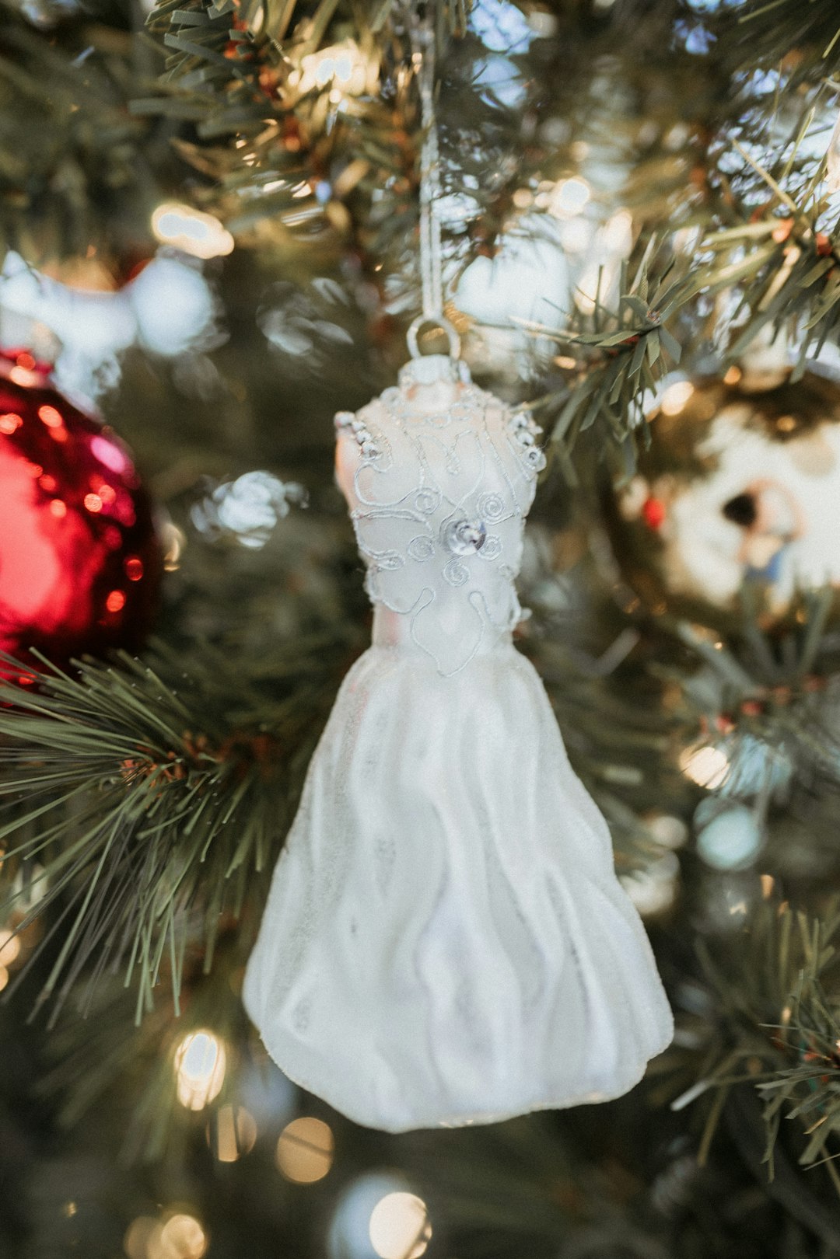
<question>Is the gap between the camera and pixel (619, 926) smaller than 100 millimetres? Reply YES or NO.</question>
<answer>NO.</answer>
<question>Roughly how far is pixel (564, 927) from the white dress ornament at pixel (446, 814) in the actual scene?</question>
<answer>Roughly 24 millimetres.</answer>
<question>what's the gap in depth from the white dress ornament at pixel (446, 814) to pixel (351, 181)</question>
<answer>Roughly 32 millimetres.</answer>
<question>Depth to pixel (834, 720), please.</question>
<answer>Roughly 226 millimetres.</answer>
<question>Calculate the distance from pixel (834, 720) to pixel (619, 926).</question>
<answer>Roughly 73 millimetres.</answer>
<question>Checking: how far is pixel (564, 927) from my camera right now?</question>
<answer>Roughly 177 millimetres.</answer>
